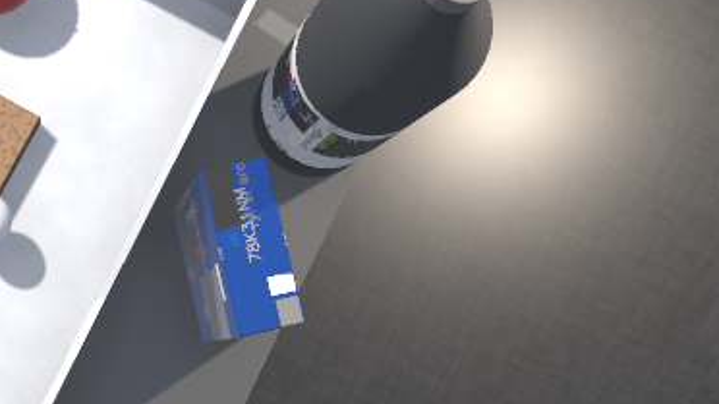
Give me the depth of the bottle seen at (377, 53).
0.577 m
What's the depth to the surface at (190, 35)?
0.812 m
Could you estimate how far the surface at (41, 167) is from the camera?
0.773 m
Need the farther of the surface at (518, 321) and the surface at (306, 120) from the camera.
the surface at (518, 321)
What is the direct line distance between the surface at (513, 165) and the bottle seen at (377, 53)?
1.035 m
At what distance from the camera does the surface at (513, 165) appear?
1.593 m
Please determine how far apart the surface at (190, 35) and the surface at (41, 167) are.
0.140 m
